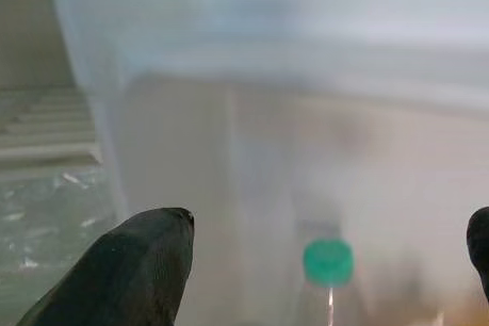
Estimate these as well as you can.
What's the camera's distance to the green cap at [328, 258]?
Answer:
239 millimetres
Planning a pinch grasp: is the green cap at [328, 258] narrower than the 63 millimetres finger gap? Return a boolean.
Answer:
true
